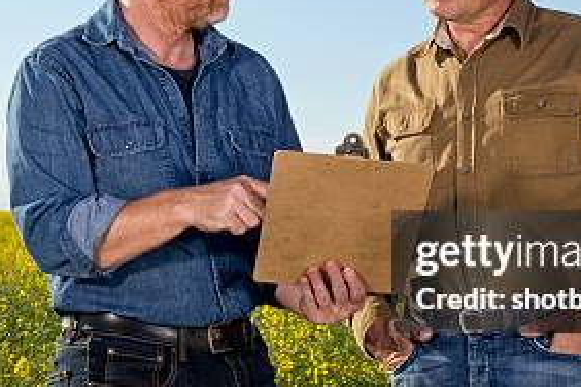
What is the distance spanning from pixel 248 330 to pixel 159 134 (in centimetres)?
39

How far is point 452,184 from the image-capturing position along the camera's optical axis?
2.91 meters

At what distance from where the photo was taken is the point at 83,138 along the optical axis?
2863 millimetres

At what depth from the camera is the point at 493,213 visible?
9.45ft

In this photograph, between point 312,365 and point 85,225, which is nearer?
point 85,225

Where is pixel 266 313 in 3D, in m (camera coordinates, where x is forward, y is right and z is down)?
(8.74, -0.13, 0.65)

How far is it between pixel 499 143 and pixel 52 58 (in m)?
0.81

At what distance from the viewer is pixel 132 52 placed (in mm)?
2922

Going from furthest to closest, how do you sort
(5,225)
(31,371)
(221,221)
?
(5,225) → (31,371) → (221,221)

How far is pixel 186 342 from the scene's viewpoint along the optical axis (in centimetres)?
280

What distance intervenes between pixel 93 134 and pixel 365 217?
1.68 ft

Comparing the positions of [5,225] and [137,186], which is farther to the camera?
[5,225]

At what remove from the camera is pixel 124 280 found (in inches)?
111

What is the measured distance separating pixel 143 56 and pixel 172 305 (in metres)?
0.46

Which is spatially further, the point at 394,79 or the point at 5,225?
the point at 5,225

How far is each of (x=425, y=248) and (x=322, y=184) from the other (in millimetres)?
327

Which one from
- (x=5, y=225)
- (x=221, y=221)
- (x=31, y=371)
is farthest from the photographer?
(x=5, y=225)

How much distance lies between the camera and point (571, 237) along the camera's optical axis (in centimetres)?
287

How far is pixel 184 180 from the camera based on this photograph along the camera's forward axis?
9.60ft

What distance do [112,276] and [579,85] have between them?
88cm

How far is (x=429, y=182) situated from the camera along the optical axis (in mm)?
2650

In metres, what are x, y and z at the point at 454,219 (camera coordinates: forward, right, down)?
(2.90, 0.29, 0.05)

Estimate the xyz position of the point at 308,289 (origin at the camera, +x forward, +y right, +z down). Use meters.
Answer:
(2.84, 0.03, 0.17)
